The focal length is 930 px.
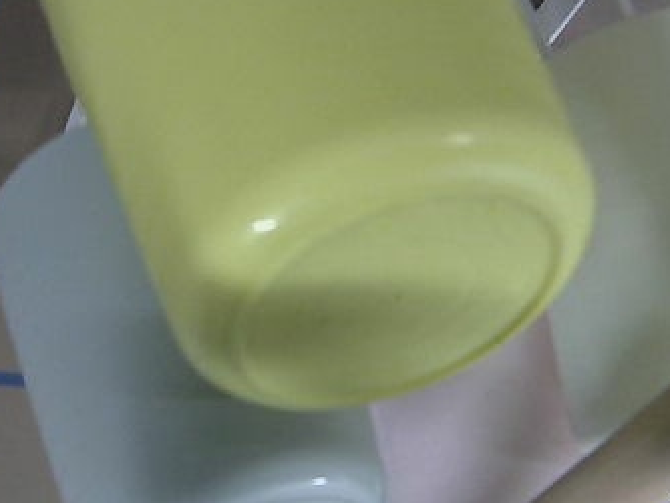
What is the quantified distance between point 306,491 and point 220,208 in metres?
0.060

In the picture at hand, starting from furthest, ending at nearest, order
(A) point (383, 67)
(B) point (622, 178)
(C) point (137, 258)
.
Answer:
(B) point (622, 178) → (C) point (137, 258) → (A) point (383, 67)

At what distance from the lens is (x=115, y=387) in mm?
154

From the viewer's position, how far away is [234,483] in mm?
147

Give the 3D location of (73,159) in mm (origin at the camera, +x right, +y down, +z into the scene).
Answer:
(-48, -17, 170)

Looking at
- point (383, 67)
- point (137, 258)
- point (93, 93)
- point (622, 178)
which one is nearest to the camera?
point (383, 67)

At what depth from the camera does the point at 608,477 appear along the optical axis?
154 mm

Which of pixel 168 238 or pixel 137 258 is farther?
pixel 137 258

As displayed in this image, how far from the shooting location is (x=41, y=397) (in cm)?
16.6

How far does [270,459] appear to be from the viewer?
0.486 feet

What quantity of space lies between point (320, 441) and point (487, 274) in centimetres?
4.5

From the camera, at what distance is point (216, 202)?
11.1cm

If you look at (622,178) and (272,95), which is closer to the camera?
(272,95)

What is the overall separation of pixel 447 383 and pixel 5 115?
15.8 cm

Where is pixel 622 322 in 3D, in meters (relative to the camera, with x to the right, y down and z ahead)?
(0.056, 0.014, 0.184)

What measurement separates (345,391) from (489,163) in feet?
0.143

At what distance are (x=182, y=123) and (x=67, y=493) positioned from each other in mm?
77

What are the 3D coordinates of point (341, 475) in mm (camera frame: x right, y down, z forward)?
(1, 36, 153)

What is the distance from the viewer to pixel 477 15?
11.9 cm

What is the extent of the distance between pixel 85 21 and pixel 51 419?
0.233 feet

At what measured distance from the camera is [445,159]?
10.8cm

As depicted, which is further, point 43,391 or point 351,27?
point 43,391

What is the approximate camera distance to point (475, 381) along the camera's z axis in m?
0.221
